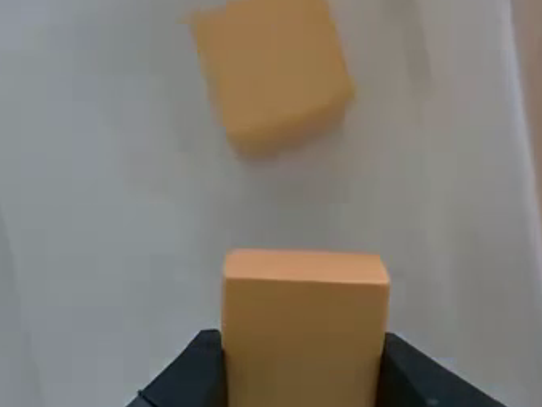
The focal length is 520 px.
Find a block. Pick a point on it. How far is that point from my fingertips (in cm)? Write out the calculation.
Where the fingertips would meet: at (304, 357), depth ≈ 11.0 cm
Block: at (281, 90), depth ≈ 13.2 cm
Forward = object depth − fingertip depth = 13.2 − 11.0 = 2.2 cm
Right of the fingertips ≈ -0.4 cm
Down from the fingertips ≈ -6.4 cm
Total distance = √(forward² + right² + down²) = √(2.2² + (-0.4)² + (-6.4)²) = 6.8 cm
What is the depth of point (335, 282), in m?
0.085
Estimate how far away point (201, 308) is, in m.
0.165
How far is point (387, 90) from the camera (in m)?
0.155
